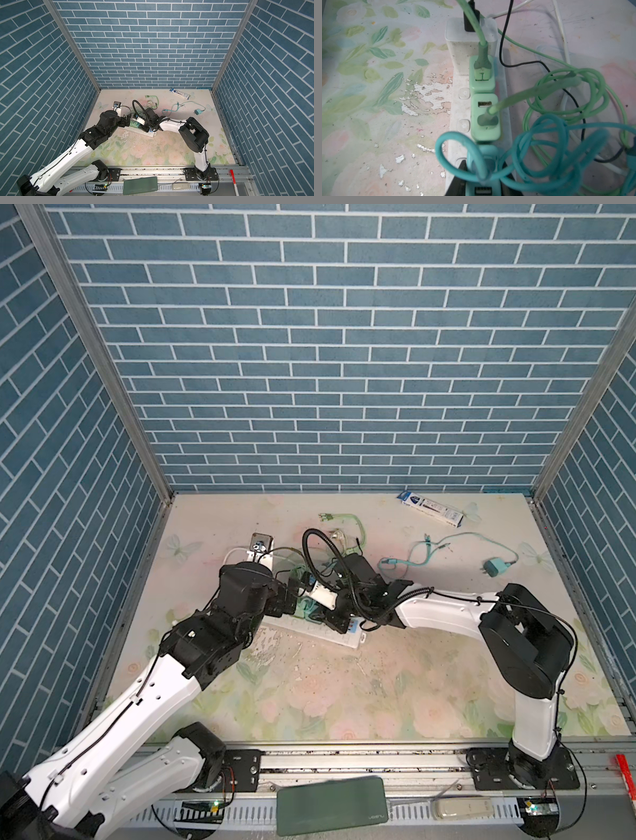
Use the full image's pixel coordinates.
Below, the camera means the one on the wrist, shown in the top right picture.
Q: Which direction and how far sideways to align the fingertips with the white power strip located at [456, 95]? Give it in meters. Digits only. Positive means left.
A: 0.031
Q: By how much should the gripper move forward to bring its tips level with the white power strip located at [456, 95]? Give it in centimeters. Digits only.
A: 7.0
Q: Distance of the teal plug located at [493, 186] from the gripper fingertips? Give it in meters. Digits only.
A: 0.025
